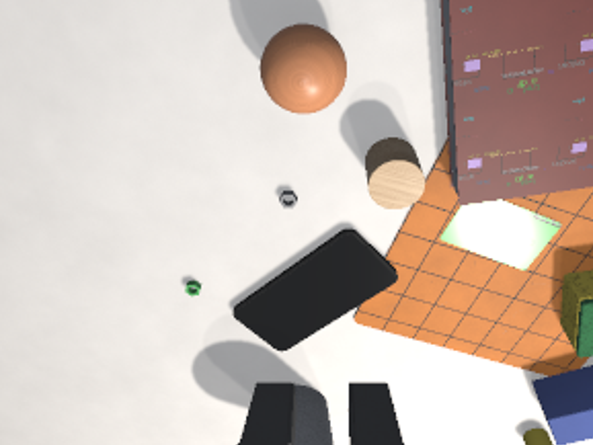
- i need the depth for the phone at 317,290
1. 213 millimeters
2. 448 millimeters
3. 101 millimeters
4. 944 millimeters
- 2. 448 millimeters
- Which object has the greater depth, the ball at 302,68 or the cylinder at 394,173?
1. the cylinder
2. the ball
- 1. the cylinder
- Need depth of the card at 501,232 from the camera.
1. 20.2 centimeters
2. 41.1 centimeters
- 2. 41.1 centimeters
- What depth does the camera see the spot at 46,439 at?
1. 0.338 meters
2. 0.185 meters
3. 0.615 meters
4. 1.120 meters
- 3. 0.615 meters
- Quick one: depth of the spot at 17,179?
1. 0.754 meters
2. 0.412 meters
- 2. 0.412 meters
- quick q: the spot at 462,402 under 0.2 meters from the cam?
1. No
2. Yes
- 1. No
